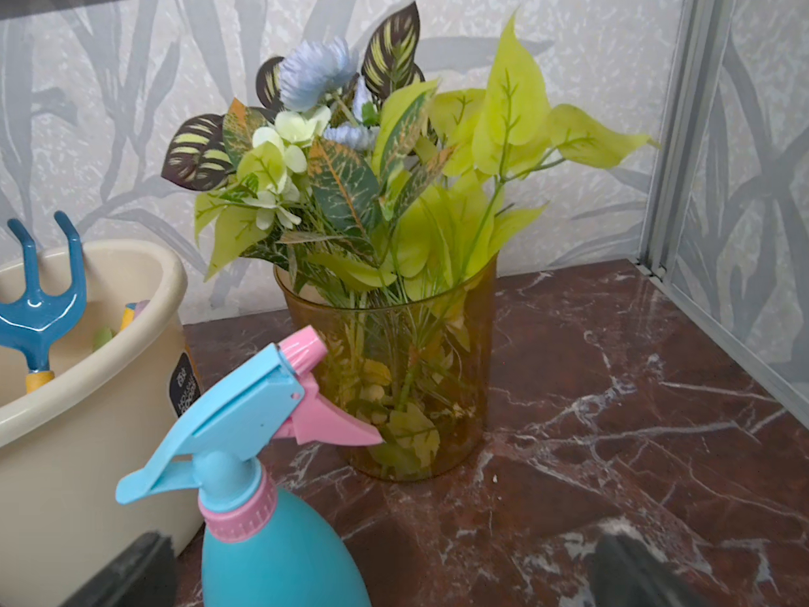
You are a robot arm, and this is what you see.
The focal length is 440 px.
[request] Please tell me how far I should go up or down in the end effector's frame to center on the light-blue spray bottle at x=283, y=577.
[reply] down by 4.0 inches
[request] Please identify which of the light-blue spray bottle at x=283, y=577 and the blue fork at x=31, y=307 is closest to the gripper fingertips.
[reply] the light-blue spray bottle
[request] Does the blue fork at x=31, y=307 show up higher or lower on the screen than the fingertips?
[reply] higher
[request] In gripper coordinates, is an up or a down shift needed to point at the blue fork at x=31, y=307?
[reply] down
